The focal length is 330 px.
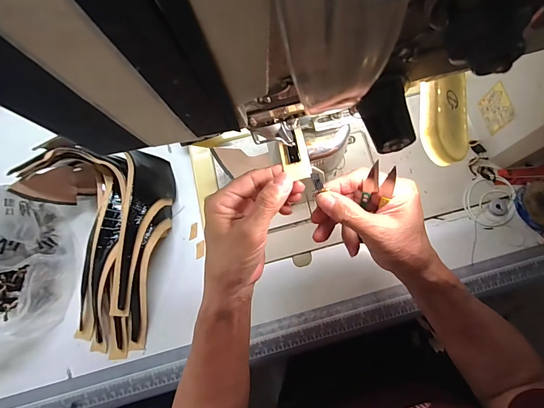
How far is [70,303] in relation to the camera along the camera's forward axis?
45.6 centimetres

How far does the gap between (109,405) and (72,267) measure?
0.170m

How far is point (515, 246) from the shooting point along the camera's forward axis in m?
0.385

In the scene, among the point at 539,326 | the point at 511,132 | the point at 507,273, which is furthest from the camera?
the point at 539,326

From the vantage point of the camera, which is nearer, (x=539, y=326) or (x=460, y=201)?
(x=460, y=201)

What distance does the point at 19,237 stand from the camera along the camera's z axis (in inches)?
17.33

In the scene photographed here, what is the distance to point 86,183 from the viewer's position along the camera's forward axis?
0.515 meters

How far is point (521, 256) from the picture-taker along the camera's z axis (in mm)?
380

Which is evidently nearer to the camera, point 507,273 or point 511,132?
point 511,132

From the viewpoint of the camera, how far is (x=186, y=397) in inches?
13.19

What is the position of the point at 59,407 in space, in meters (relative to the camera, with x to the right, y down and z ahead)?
(-0.234, 0.227, 0.435)

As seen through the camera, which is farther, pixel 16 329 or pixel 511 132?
pixel 16 329

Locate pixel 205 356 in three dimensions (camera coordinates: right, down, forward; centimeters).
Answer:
(-5.3, 12.8, 30.5)

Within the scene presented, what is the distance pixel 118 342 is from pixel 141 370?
0.146 ft

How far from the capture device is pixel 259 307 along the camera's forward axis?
16.52 inches

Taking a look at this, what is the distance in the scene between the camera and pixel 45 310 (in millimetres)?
448

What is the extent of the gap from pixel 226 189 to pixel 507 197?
1.217 ft

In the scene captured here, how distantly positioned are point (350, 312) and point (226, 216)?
8.72 inches

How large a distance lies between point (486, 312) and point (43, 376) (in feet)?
1.623

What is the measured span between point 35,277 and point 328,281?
13.53 inches

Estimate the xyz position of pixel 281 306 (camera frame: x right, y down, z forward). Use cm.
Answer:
(1.6, 12.3, 42.0)

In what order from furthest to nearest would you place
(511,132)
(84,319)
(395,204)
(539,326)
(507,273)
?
(539,326) > (84,319) > (507,273) > (511,132) > (395,204)

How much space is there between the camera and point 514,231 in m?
0.389
